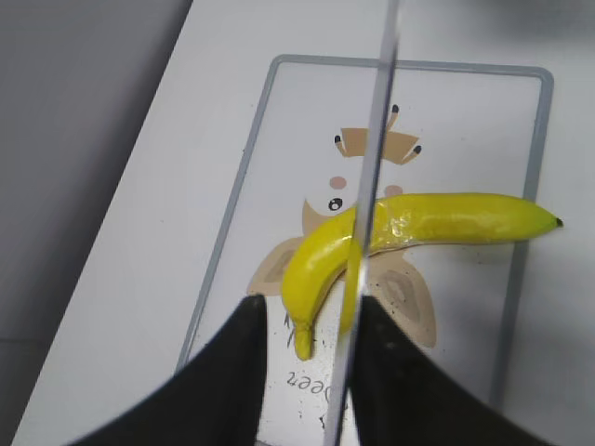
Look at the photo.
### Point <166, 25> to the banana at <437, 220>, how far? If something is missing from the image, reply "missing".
37.5 cm

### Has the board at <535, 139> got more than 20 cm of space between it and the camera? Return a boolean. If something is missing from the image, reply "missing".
True

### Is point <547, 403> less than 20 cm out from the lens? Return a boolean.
False

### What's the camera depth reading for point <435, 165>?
34.6 cm

